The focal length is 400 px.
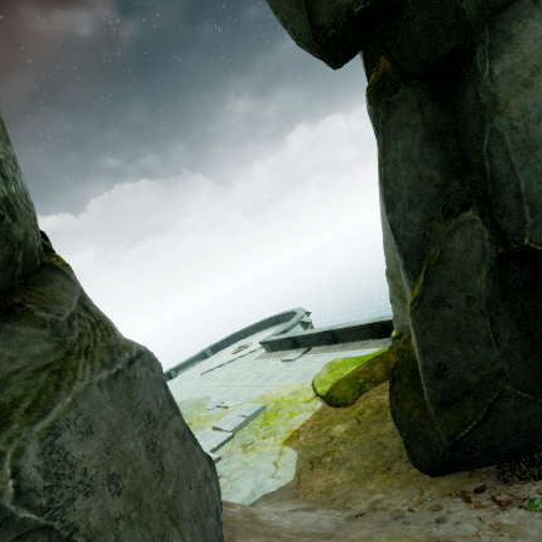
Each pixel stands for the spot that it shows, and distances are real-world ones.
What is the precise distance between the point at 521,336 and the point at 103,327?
5728 mm

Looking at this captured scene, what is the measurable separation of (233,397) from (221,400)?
24.7 inches

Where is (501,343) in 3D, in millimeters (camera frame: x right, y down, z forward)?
(3413, 1086, 5522)

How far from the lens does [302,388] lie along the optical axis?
14.6 meters

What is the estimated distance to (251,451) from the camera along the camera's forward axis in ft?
37.1

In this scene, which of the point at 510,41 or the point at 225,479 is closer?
the point at 510,41

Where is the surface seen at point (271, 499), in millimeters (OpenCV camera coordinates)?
(34, 5013, 8248)

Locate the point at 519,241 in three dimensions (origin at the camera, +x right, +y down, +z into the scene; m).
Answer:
(3.43, -0.38, 5.28)

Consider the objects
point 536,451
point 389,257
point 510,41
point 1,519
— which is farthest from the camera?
point 389,257

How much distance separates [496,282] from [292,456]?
681 cm

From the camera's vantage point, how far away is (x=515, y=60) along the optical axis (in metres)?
4.99

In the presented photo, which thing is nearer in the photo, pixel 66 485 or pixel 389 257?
pixel 66 485

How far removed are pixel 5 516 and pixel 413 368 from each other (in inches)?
284

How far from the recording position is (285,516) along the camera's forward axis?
571 centimetres

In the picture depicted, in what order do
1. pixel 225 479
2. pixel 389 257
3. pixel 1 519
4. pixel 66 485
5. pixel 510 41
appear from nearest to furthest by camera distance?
pixel 1 519
pixel 66 485
pixel 510 41
pixel 225 479
pixel 389 257

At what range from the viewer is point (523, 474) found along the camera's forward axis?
5.28 meters

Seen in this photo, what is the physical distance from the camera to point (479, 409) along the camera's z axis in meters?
5.56

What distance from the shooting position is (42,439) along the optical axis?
2.14 meters

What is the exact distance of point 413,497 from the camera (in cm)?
594

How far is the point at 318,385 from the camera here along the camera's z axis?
13382 millimetres

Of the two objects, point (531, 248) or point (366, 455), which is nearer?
point (531, 248)

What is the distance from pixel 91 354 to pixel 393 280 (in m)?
11.8

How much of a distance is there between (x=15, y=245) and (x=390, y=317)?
1620 centimetres
